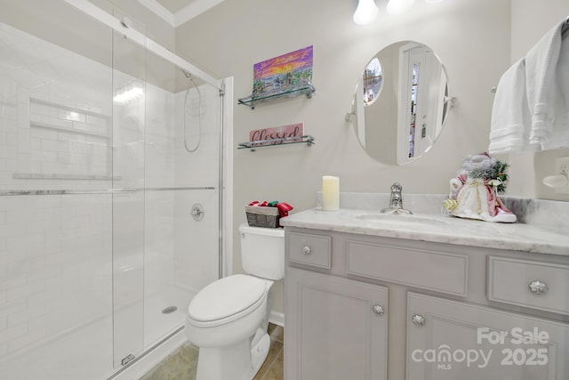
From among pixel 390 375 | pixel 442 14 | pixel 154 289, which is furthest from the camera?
pixel 154 289

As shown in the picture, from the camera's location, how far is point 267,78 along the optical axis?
62.9 inches

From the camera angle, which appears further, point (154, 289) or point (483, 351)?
point (154, 289)

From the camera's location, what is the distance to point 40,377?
1089mm

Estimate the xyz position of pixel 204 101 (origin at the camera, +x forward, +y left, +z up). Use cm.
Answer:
(190, 73, 80)

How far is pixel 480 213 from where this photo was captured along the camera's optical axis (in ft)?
3.01

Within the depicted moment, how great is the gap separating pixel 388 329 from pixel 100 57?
238 centimetres

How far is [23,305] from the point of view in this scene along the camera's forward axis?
3.93ft

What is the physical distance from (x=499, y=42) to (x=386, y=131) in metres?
0.61

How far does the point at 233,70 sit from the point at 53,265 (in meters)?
1.86

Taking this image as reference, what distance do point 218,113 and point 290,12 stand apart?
3.07ft

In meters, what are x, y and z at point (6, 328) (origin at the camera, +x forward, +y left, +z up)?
(1.13, 1.50, -0.75)

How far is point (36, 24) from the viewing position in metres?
1.27

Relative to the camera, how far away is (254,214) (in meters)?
1.34

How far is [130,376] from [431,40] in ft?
8.02

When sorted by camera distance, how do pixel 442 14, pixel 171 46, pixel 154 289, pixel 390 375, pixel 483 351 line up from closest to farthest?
pixel 483 351 → pixel 390 375 → pixel 442 14 → pixel 154 289 → pixel 171 46

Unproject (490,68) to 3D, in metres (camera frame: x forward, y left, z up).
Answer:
(1.04, -1.02, 0.60)

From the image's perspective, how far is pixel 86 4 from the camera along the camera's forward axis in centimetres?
116

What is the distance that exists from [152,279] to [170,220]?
510 mm

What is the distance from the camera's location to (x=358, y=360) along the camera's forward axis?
31.9 inches

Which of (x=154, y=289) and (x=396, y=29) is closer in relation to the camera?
(x=396, y=29)

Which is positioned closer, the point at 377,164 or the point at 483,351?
the point at 483,351

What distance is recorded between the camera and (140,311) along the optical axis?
1.44 meters
